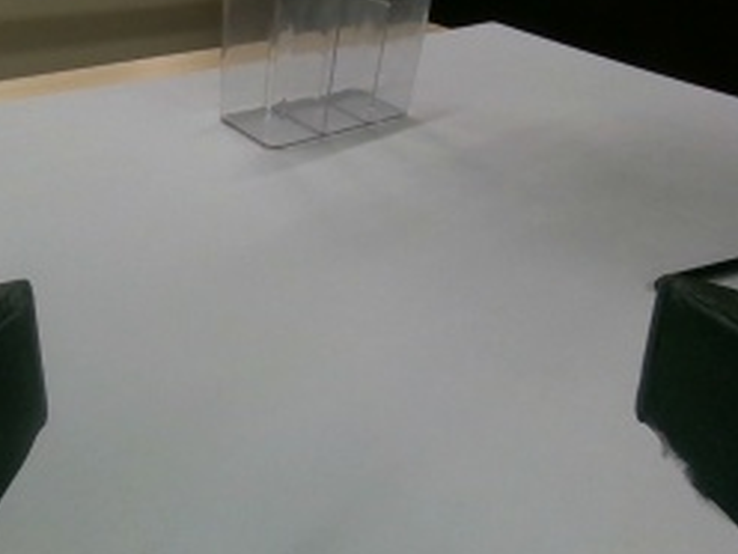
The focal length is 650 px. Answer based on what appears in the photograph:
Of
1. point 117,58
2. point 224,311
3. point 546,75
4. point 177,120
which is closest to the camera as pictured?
point 224,311

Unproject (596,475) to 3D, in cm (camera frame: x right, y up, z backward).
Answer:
(7.2, -6.4, -22.2)

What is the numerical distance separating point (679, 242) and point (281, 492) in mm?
270

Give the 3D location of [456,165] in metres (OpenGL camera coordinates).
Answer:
(0.052, 0.068, -0.405)

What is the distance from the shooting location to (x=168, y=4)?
5.128ft

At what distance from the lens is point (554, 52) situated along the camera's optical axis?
654 mm

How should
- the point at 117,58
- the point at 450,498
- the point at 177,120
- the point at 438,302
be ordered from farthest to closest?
the point at 117,58 → the point at 177,120 → the point at 438,302 → the point at 450,498

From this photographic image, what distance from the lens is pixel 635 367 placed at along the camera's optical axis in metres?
0.271

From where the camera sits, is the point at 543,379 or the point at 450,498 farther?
the point at 543,379

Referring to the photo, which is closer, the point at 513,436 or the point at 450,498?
the point at 450,498

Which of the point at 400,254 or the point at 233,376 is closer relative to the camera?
the point at 233,376

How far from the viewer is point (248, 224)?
1.018ft

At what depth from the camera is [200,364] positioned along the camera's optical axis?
0.229m

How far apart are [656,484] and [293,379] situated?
0.402ft

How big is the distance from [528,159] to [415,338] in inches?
8.30

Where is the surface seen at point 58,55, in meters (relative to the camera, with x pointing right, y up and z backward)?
(-0.727, 0.520, -1.413)

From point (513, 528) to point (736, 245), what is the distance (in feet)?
0.813

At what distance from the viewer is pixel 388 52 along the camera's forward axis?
0.411 metres

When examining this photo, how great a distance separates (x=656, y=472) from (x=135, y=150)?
0.295m

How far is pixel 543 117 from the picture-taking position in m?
0.496

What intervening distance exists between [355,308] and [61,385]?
12.0 cm

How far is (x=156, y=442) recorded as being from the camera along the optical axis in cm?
19.7

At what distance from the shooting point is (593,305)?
11.94 inches
